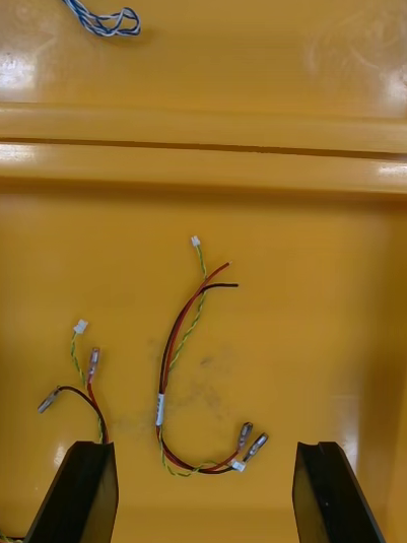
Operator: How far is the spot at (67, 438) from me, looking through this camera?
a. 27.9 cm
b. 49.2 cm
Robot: a. 27.9 cm
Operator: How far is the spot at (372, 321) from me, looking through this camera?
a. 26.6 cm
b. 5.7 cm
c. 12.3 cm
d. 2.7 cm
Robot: a. 26.6 cm
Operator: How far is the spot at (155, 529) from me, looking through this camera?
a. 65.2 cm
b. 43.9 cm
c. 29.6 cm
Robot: c. 29.6 cm
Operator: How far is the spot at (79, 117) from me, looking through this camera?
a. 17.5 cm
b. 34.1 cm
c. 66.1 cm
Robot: a. 17.5 cm
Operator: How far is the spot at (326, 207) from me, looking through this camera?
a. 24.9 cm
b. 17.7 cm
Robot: a. 24.9 cm
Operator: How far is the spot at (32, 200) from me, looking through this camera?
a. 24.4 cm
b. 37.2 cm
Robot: a. 24.4 cm
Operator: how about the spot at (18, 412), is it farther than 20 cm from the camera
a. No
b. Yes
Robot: b. Yes
